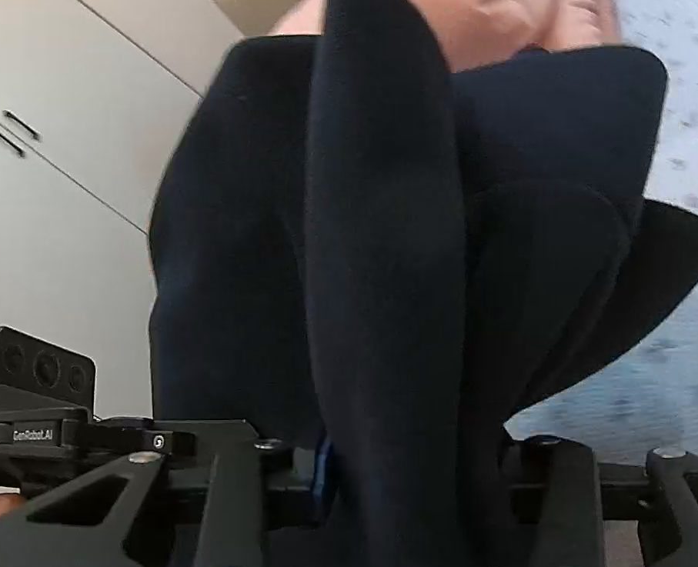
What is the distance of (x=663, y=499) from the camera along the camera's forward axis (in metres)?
0.07

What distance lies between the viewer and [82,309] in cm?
134.9

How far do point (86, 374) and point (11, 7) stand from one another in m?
1.70

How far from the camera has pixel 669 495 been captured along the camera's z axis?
0.07 metres

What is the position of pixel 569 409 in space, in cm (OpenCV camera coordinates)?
(10.8, 6.3, 26.5)

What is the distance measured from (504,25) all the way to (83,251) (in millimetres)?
1299

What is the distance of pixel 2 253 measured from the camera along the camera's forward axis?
4.127 ft

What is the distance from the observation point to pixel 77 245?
54.59 inches

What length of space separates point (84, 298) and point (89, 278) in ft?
0.18

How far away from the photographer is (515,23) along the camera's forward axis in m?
0.39

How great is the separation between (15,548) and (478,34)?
408mm

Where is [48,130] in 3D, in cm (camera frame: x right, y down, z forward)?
(-84.7, -41.8, 141.0)

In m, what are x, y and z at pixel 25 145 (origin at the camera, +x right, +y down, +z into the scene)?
(-0.888, -0.366, 1.361)

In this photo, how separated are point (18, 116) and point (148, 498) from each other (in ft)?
5.39

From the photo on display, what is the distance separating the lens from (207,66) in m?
1.72

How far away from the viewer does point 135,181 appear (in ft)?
5.03

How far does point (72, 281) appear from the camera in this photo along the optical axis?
4.436ft
